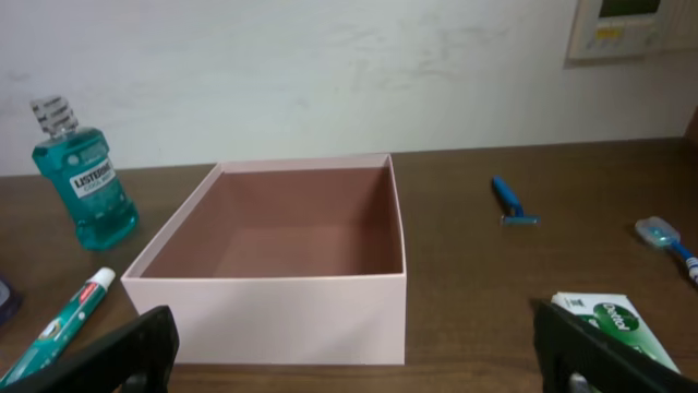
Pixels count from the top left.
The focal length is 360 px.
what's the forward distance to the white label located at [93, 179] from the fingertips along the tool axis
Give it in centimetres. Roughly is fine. 30
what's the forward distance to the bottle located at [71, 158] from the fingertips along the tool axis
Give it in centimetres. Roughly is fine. 29
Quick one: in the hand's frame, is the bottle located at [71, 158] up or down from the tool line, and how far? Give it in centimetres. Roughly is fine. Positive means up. -5
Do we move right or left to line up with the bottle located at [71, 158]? left
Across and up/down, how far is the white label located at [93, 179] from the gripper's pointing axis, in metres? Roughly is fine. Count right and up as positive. [-0.29, -0.08]
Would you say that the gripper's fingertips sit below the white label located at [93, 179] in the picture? yes
